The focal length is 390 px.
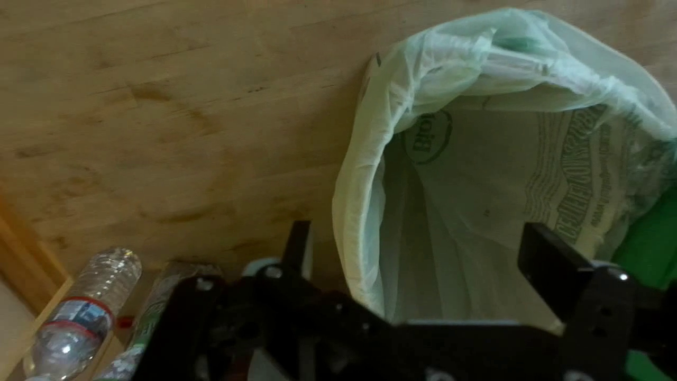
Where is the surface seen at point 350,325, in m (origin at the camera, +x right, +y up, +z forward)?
(0.002, -0.030, 0.086)

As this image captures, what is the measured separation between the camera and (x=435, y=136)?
0.38 meters

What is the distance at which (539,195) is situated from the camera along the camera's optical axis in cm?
30.7

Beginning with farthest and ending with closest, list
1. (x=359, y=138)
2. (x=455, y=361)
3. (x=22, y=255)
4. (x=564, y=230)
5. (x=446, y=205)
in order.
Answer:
(x=22, y=255), (x=446, y=205), (x=564, y=230), (x=359, y=138), (x=455, y=361)

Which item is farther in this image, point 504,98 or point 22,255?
point 22,255

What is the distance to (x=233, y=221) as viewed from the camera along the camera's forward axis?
521 millimetres

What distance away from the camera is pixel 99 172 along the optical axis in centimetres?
47.5

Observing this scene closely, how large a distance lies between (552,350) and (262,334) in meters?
0.08

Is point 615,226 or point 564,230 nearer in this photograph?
point 615,226

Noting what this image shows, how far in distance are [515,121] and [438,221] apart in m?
0.13

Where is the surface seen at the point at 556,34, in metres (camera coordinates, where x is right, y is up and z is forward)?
(0.126, 0.092, 0.226)

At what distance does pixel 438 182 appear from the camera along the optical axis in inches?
15.38

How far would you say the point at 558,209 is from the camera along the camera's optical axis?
0.972 feet

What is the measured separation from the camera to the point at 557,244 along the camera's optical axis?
0.14 meters

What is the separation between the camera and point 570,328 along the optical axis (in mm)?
86

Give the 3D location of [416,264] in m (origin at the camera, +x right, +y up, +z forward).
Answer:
(0.073, -0.070, 0.375)

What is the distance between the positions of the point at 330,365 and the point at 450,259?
0.30 m

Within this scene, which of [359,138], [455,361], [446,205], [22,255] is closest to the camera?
[455,361]

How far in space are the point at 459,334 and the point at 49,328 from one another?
0.48m

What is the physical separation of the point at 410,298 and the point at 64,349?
14.37 inches

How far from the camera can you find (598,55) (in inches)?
8.92

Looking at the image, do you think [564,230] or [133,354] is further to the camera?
[133,354]

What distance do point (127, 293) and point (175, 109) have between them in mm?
256
